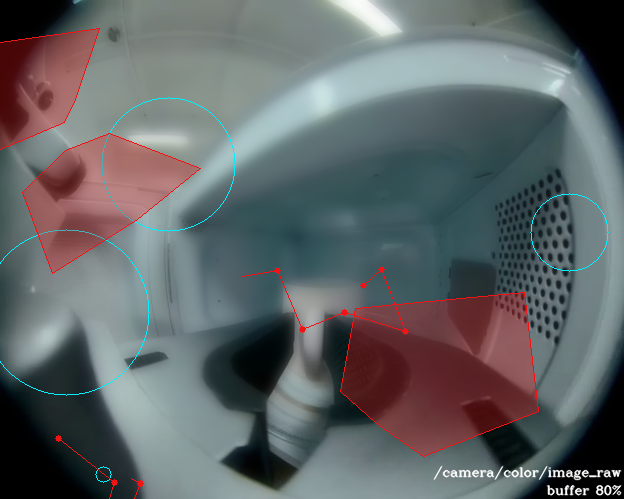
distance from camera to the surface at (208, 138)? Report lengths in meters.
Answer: 2.17 m
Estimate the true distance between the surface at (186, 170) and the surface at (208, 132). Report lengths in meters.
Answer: 1.38 m
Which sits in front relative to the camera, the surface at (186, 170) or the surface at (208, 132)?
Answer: the surface at (208, 132)
